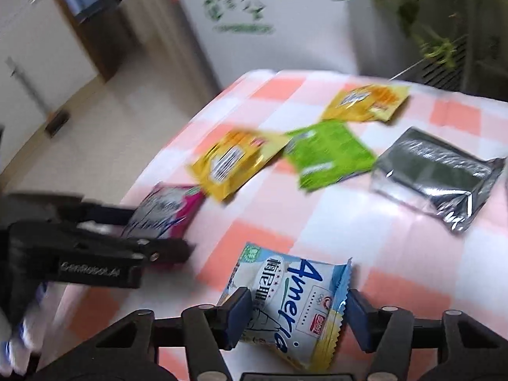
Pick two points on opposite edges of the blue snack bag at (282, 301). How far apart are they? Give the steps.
True span: about 5.2 cm
Opposite edges: (273, 348), (291, 255)
Span in pixels = sqrt((291 - 273)^2 + (348 - 255)^2) = 95 px
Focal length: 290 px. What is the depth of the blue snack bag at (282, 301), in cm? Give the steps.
Depth = focal length * true span / span in pixels = 290 * 5.2 / 95 = 15.9 cm
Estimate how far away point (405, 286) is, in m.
0.165
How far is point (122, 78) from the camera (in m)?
1.822
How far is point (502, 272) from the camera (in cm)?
15.2
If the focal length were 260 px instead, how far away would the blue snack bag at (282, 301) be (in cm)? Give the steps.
Depth = focal length * true span / span in pixels = 260 * 5.2 / 95 = 14.2 cm
